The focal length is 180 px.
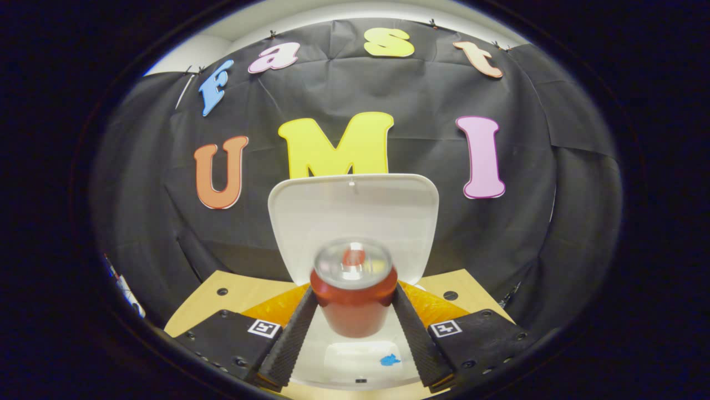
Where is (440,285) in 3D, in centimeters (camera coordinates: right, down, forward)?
(31.7, 34.7, 56.3)

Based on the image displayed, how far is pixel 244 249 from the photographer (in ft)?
1.85

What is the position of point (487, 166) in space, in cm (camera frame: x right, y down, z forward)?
(41.7, -14.3, 44.1)

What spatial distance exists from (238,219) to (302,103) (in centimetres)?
50.0

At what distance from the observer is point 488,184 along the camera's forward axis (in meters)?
0.45

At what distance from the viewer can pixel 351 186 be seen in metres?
0.17

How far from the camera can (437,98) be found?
1.404 feet

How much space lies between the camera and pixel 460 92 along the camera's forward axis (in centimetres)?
40.2

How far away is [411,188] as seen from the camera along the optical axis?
0.17 metres

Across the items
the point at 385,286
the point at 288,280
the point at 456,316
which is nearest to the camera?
the point at 456,316

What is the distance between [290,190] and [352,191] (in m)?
0.06

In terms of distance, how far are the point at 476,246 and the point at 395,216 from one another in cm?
58.8

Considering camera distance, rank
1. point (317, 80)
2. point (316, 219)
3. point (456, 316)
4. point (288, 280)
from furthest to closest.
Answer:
point (288, 280), point (317, 80), point (316, 219), point (456, 316)

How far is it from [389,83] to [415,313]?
0.62 m

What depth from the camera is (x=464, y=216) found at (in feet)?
1.68

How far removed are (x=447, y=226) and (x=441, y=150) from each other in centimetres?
27.4

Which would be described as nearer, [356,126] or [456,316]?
[456,316]

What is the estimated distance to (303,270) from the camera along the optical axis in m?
0.20

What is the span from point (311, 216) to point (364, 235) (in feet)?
0.20

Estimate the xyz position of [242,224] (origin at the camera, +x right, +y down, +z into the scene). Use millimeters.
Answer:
(-416, 77, 543)

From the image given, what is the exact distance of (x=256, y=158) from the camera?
1.626 feet

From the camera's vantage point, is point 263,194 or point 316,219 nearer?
point 316,219

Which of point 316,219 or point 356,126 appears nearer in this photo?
point 316,219
